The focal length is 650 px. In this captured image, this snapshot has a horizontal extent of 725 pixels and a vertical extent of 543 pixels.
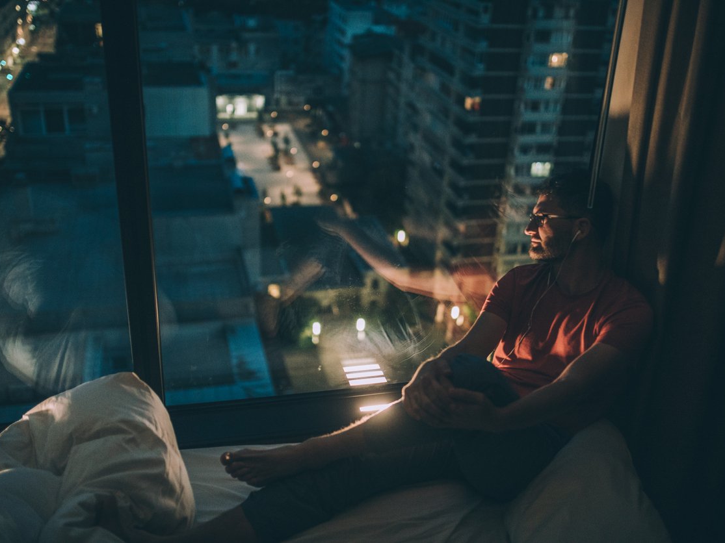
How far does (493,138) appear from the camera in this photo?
9.10 ft

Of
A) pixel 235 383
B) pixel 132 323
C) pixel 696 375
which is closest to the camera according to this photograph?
pixel 696 375

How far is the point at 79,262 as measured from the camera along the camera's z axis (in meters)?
2.44

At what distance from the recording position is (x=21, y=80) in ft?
7.13

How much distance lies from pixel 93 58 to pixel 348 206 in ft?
3.55

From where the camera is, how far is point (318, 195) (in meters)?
2.64

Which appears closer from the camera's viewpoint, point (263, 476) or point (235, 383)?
point (263, 476)

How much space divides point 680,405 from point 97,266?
77.7 inches

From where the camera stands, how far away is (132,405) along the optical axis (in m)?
1.57

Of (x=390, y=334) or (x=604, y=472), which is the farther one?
(x=390, y=334)

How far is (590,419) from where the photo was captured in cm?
169

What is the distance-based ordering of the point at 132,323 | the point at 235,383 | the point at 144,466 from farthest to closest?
the point at 235,383, the point at 132,323, the point at 144,466

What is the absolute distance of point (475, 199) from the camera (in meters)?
2.90

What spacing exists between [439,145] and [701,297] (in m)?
1.32

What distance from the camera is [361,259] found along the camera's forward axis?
2.71 metres

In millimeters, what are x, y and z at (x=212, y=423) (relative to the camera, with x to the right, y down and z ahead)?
(-512, 520, 2236)

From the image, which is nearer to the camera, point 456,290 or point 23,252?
point 23,252

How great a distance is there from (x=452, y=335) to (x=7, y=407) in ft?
5.91

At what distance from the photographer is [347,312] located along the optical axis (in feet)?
8.94

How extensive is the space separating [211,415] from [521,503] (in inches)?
46.3

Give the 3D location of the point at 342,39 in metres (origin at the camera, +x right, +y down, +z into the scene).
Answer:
(-0.07, -0.83, 2.33)

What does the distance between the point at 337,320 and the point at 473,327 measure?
947mm

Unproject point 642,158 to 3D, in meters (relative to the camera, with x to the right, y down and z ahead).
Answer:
(0.76, -0.31, 1.77)
